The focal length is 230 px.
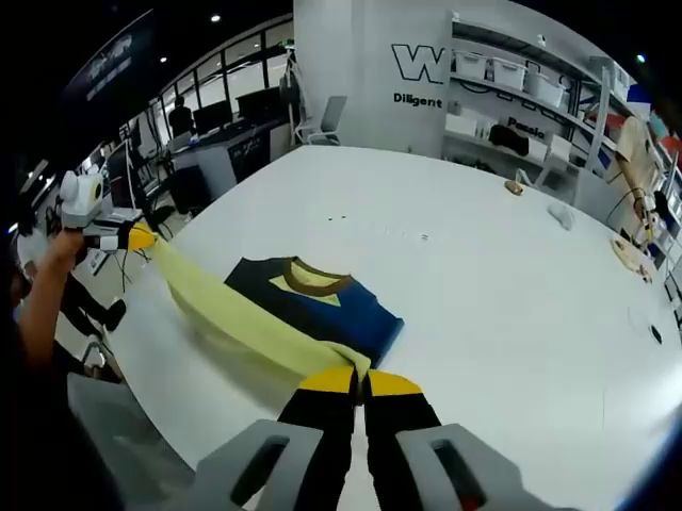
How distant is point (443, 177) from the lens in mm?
717

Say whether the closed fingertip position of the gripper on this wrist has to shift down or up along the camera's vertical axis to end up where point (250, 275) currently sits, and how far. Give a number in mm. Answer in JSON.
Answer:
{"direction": "up", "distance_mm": 38}

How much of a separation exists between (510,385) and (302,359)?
1.054ft

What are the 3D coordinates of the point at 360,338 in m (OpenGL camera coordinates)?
(0.009, -0.105, -0.318)

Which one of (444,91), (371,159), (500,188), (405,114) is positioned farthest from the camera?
(405,114)

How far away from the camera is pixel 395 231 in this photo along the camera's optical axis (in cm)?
50.0

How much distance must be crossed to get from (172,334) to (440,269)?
1.799ft

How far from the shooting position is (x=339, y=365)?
0.12 m

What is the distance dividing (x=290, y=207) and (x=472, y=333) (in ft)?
1.76

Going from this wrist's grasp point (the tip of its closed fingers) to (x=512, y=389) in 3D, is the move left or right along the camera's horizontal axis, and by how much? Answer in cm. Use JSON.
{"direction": "right", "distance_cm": 22.8}

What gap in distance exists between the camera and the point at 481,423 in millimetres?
217

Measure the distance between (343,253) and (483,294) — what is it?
28.6 cm

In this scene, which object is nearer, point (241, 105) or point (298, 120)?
point (298, 120)

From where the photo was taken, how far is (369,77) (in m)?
1.83

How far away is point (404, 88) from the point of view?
1.82 m

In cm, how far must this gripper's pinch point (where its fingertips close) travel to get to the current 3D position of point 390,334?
19.2

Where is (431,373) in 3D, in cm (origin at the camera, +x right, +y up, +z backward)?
(10.8, -15.2, -28.1)

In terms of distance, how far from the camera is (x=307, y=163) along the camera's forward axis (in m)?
0.83

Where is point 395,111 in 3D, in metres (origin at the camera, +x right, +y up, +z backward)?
(0.459, 1.733, -2.045)

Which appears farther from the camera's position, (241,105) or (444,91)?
(241,105)

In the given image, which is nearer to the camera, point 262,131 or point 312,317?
point 312,317

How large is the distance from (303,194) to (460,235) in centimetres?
45.6

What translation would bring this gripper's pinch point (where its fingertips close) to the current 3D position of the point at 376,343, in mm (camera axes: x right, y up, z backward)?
(20, -54, -177)

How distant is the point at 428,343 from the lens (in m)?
0.31

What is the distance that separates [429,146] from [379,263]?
2370 mm

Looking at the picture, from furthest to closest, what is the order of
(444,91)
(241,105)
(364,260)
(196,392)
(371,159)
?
(241,105)
(444,91)
(371,159)
(364,260)
(196,392)

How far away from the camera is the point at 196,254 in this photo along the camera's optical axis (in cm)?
47.2
